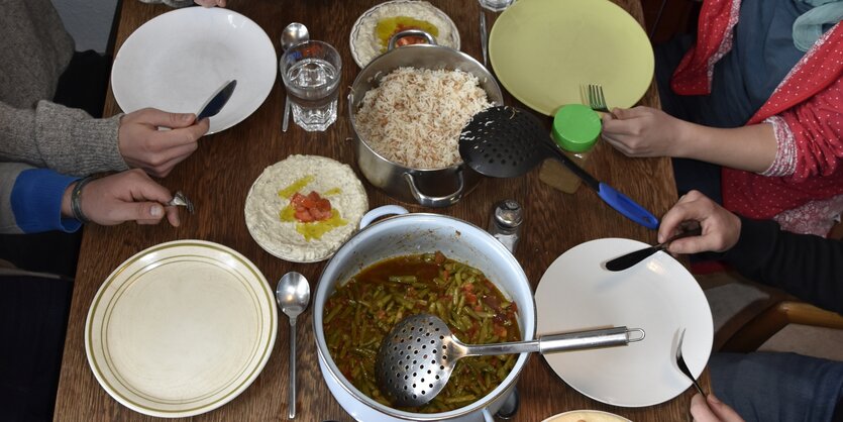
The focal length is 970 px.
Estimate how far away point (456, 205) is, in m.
1.454
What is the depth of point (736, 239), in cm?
150.5
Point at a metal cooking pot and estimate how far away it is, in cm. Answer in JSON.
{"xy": [397, 173], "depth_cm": 134.3}
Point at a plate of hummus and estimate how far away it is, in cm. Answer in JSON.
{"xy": [305, 208], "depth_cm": 140.2}
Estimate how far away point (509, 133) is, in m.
1.321
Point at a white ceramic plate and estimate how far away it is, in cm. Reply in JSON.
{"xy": [627, 307], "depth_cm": 138.1}
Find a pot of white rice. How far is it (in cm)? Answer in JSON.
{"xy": [419, 119], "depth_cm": 145.7}
